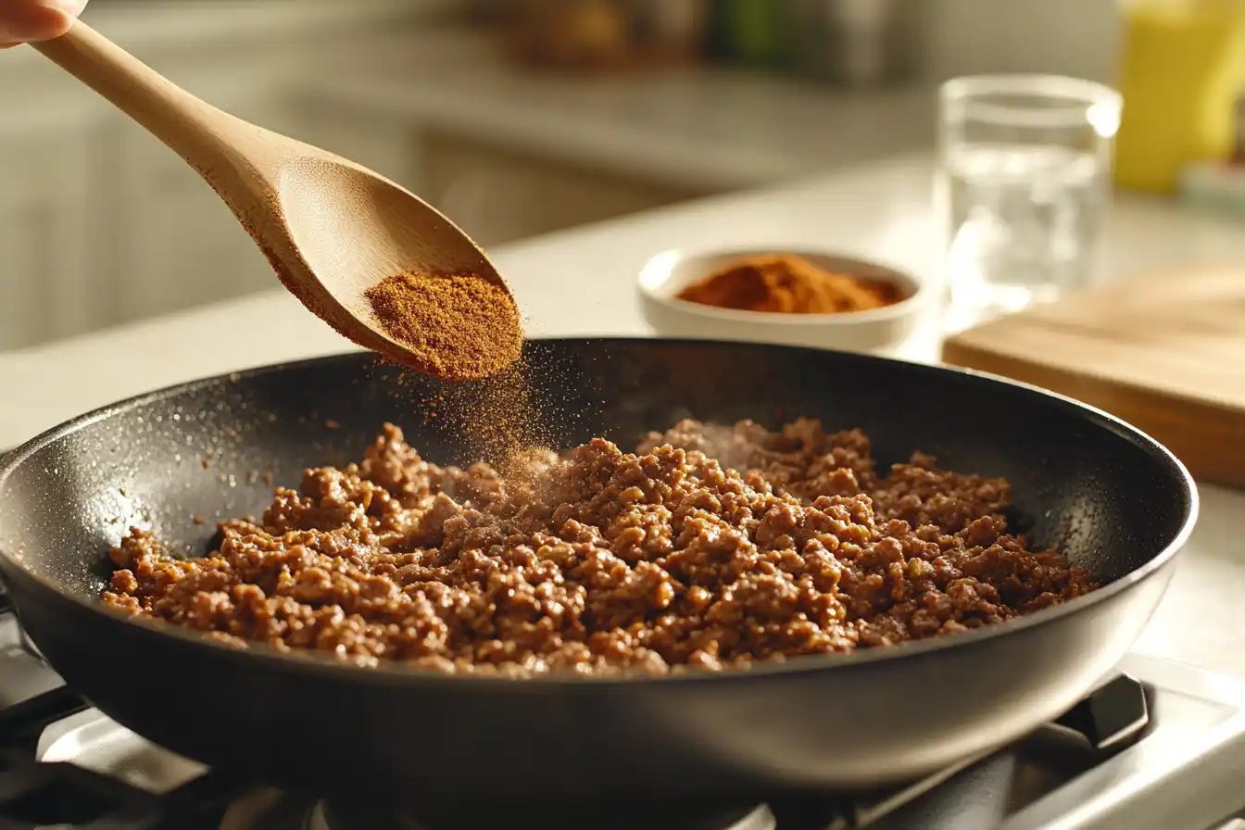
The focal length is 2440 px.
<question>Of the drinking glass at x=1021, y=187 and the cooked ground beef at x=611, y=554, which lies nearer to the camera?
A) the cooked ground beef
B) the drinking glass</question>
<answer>A) the cooked ground beef</answer>
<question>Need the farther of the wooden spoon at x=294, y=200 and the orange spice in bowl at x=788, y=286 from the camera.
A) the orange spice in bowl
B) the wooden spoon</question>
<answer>A) the orange spice in bowl</answer>
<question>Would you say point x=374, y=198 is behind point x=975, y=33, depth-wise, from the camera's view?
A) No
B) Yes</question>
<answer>A) No</answer>
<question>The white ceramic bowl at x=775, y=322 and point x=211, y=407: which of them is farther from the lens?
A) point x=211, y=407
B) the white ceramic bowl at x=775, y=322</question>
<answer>B) the white ceramic bowl at x=775, y=322</answer>
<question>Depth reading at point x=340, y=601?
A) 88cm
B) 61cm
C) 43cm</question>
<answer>B) 61cm</answer>
